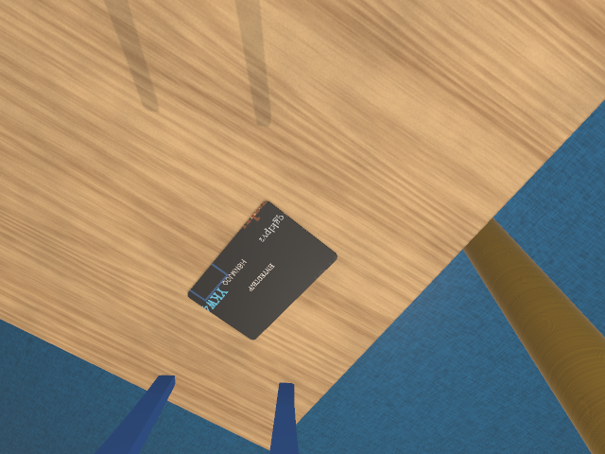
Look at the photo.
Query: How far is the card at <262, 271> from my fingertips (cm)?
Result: Around 7.5 centimeters to the card at <262, 271>.
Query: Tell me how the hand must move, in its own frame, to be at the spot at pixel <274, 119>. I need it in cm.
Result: The move is 1.8 centimeters right, 11.3 centimeters up and 5.3 centimeters forward.
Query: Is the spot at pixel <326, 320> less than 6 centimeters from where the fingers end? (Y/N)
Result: N.
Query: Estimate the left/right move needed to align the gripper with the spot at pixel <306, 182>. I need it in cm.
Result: 3.4 centimeters right, more or less.
